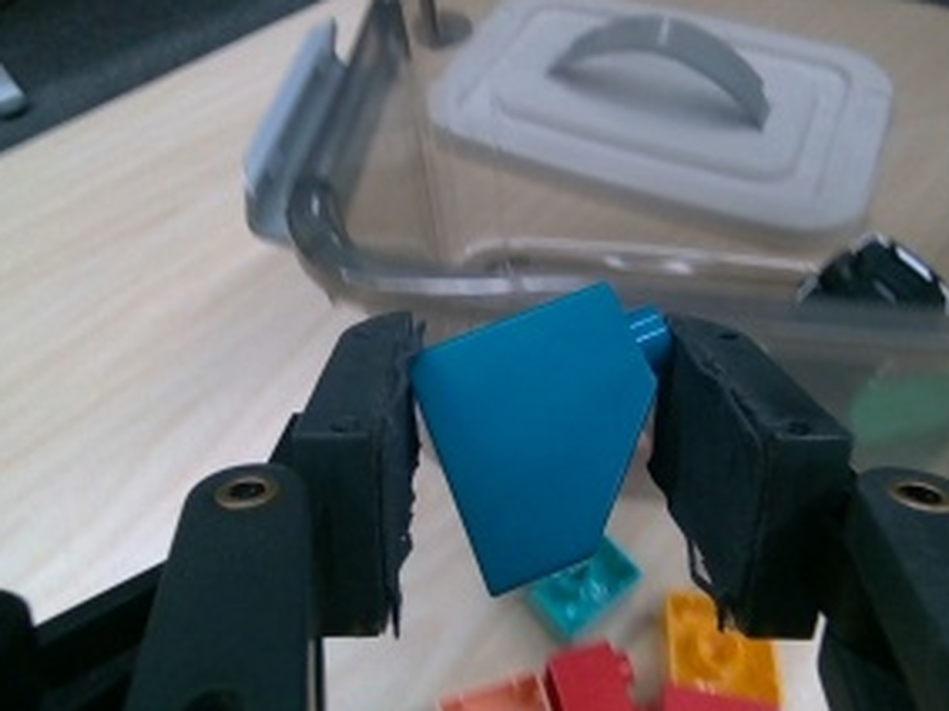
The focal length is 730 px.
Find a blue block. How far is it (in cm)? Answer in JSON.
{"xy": [531, 390], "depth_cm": 9.5}
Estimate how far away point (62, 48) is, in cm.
164.5
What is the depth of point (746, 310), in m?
0.161
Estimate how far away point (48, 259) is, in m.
0.359
